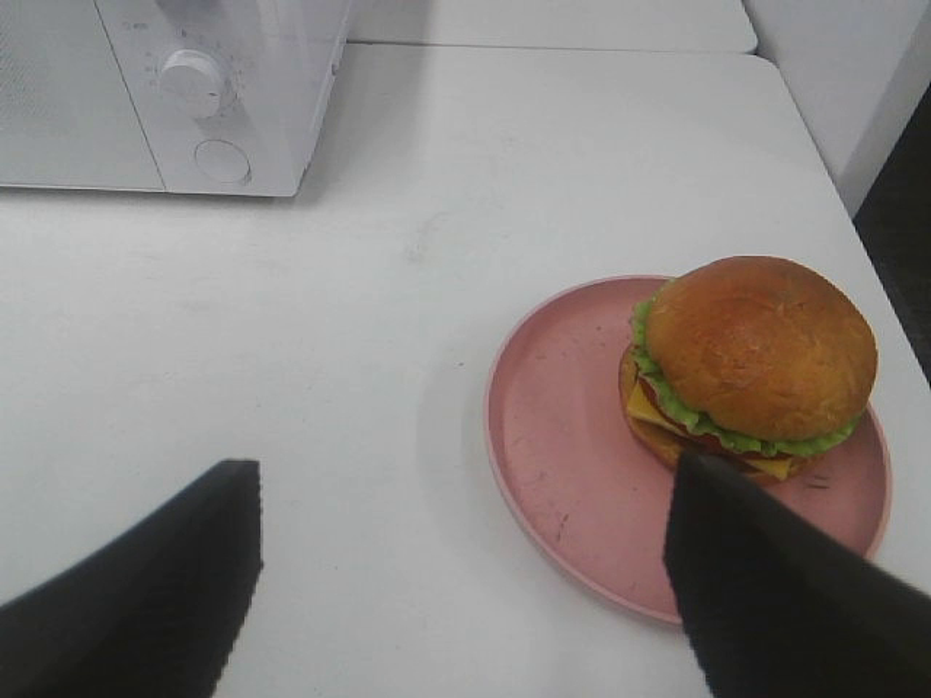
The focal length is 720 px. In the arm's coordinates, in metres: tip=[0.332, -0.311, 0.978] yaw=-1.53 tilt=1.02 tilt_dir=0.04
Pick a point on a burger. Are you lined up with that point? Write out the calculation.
Burger: at (755, 365)
Going straight down, the gripper lands: below the picture
Error right in the picture ≈ 0.131 m
Error up in the picture ≈ 0.129 m
Picture right, in the arm's axes = (cos(yaw), sin(yaw)) = (cos(-1.53), sin(-1.53)) = (0.041, -0.999)
Picture up, in the arm's axes = (-sin(yaw), cos(yaw)) = (0.999, 0.041)
Move = error right * picture right + error up * picture up = 0.131 * (0.041, -0.999) + 0.129 * (0.999, 0.041) = (0.134, -0.126) m
Goal = tip + move = (0.332, -0.311) + (0.134, -0.126) = (0.466, -0.437) m
Length of the move = sqrt(0.134^2 + (-0.126)^2) = 0.184 m
Lined up (within 0.02 m)? 0.184 >= 0.02, so no
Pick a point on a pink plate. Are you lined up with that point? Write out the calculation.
Pink plate: at (569, 451)
Going straight down, the gripper lands: below the picture
Error right in the picture ≈ 0.064 m
Error up in the picture ≈ 0.135 m
Picture right, in the arm's axes = (cos(yaw), sin(yaw)) = (cos(-1.53), sin(-1.53)) = (0.041, -0.999)
Picture up, in the arm's axes = (-sin(yaw), cos(yaw)) = (0.999, 0.041)
Move = error right * picture right + error up * picture up = 0.064 * (0.041, -0.999) + 0.135 * (0.999, 0.041) = (0.137, -0.058) m
Goal = tip + move = (0.332, -0.311) + (0.137, -0.058) = (0.469, -0.369) m
Length of the move = sqrt(0.137^2 + (-0.058)^2) = 0.149 m
Lined up (within 0.02 m)? 0.149 >= 0.02, so no
